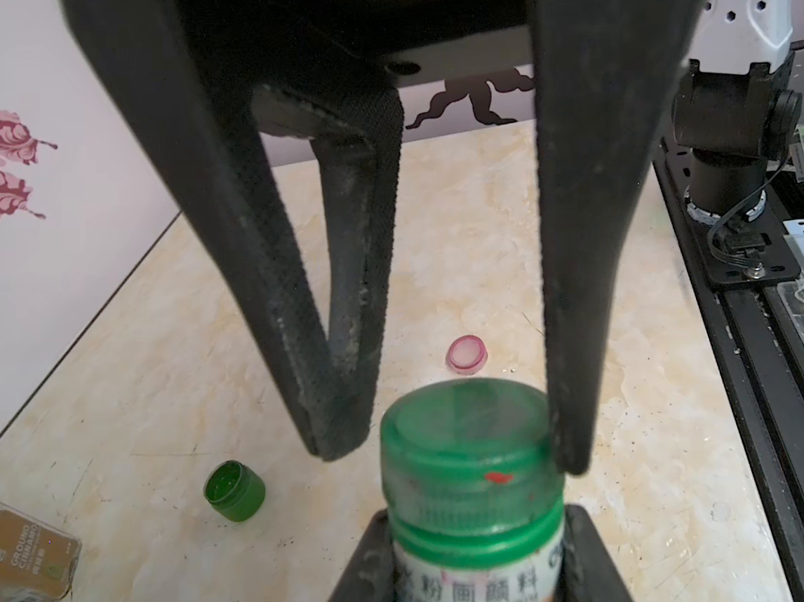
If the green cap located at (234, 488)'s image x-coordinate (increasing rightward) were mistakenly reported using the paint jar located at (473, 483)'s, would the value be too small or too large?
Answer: too large
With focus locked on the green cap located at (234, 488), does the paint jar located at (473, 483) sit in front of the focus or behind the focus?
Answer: in front of the focus
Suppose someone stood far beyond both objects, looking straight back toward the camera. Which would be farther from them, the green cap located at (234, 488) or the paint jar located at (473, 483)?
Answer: the paint jar
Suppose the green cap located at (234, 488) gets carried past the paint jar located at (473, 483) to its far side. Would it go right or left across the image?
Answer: right
